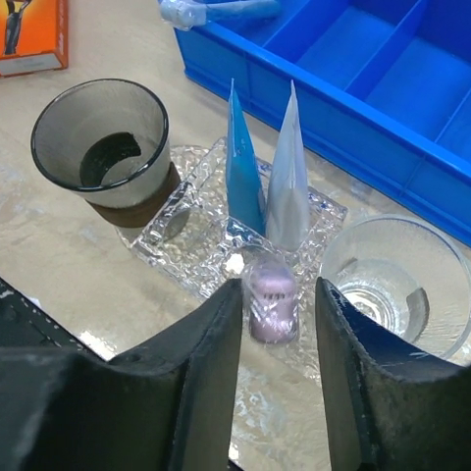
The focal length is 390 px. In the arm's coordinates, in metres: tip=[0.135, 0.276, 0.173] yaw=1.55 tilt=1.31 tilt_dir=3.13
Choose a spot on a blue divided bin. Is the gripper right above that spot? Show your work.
Blue divided bin: pixel (379, 95)
Going straight down, the gripper lands at: (283, 350)
Error right in the picture ≈ 0.094 m
Error up in the picture ≈ 0.243 m
Picture right, in the arm's axes = (cos(yaw), sin(yaw)) = (cos(1.55), sin(1.55)) = (0.021, 1.000)
Picture up, in the arm's axes = (-sin(yaw), cos(yaw)) = (-1.000, 0.021)
Move = error right × picture right + error up × picture up = 0.094 × (0.021, 1.000) + 0.243 × (-1.000, 0.021) = (-0.241, 0.099) m
New position = tip + move = (0.135, 0.276) + (-0.241, 0.099) = (-0.106, 0.375) m
Length of the move = √((-0.241)² + 0.099²) = 0.261 m
Lined up (within 0.02 m)? 0.261 ≥ 0.02, so no
